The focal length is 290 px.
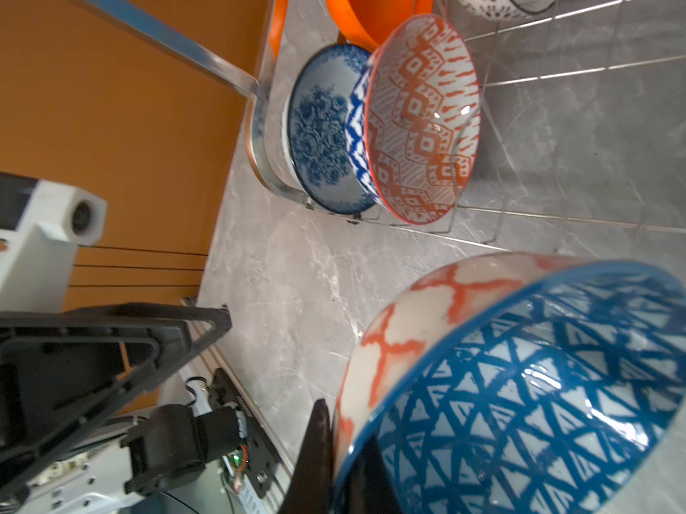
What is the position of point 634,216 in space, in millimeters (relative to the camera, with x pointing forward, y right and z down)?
(192, 193, -25)

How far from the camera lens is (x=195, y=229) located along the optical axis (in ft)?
2.03

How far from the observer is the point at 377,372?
64 mm

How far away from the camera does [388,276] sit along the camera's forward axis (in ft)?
1.02

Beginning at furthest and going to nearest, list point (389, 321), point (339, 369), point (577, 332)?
1. point (339, 369)
2. point (577, 332)
3. point (389, 321)

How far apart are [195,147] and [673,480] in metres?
0.70

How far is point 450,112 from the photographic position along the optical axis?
0.22 metres

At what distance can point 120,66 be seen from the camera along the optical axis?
0.44m

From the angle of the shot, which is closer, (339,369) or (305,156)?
(305,156)

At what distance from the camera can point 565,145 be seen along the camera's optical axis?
0.714 ft

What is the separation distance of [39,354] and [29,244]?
72 mm

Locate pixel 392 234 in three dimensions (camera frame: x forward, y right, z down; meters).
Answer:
(0.312, 0.053, -0.023)

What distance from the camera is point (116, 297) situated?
56.7 centimetres

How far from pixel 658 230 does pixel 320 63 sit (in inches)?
9.81

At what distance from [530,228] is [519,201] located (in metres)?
0.02

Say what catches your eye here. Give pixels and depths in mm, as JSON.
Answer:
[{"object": "bowl", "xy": [517, 378], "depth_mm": 126}]

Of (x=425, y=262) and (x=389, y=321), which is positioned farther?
(x=425, y=262)

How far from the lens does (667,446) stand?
0.18 meters
